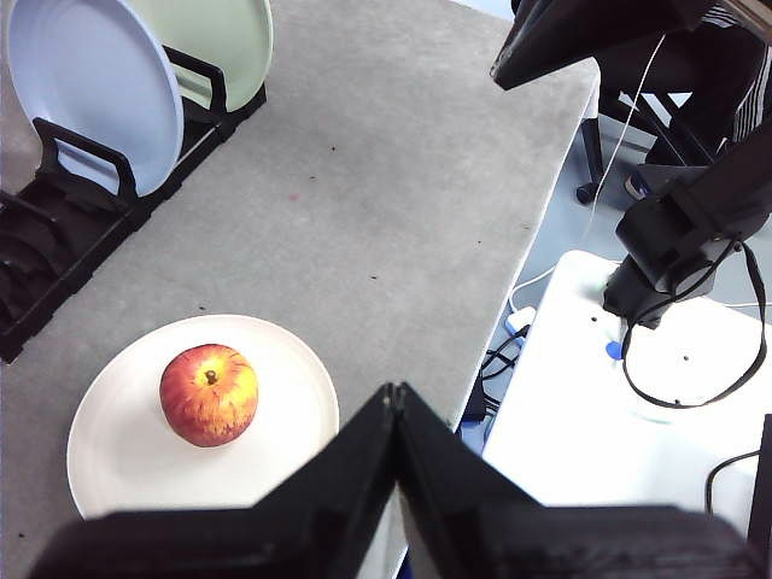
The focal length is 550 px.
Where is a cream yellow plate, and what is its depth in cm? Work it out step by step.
Location: (122, 451)
Endpoints: (73, 422), (337, 403)
Span in the image = √((337 − 73)² + (422 − 403)²) = 265 px
Actual span ≈ 20.2 cm
Distance from the camera = focal length × actual span / span in the image = 550 × 20.2 / 265 = 41.9 cm
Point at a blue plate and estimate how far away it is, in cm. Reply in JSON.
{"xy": [91, 91], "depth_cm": 52.4}
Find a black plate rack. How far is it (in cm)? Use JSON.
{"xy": [50, 240], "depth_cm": 50.4}
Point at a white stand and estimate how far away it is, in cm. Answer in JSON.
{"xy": [627, 398], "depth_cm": 50.6}
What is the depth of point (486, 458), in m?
0.467
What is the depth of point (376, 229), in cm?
58.2
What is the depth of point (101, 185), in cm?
54.0
